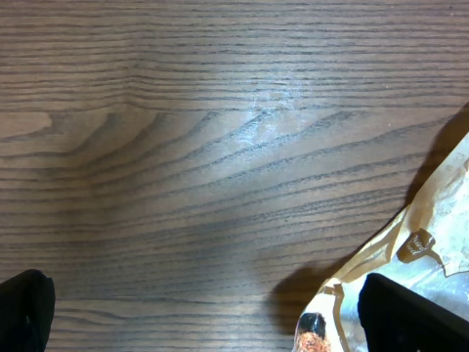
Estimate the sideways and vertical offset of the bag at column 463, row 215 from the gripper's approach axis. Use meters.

0.166 meters to the right; 0.036 meters down.

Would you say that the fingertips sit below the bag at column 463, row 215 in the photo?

Yes.

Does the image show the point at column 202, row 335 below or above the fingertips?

Below.

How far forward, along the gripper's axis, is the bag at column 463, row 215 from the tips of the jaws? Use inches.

~3.8 inches.

